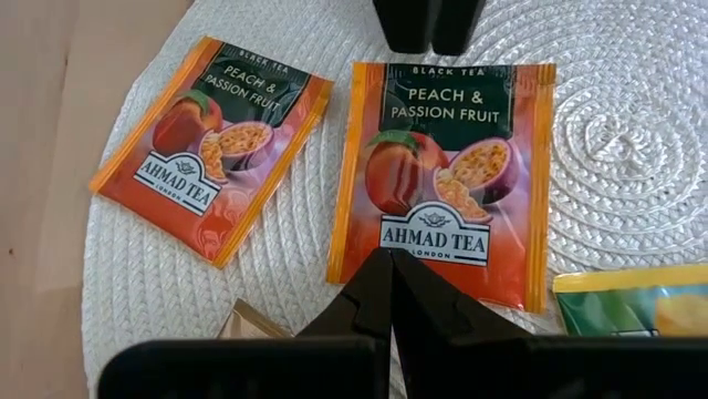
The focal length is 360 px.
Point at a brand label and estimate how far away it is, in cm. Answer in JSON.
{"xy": [435, 246], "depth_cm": 10.1}
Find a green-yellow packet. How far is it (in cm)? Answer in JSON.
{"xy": [643, 305], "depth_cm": 9.4}
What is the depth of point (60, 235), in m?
0.123
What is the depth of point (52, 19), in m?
0.161
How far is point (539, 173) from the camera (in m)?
0.105
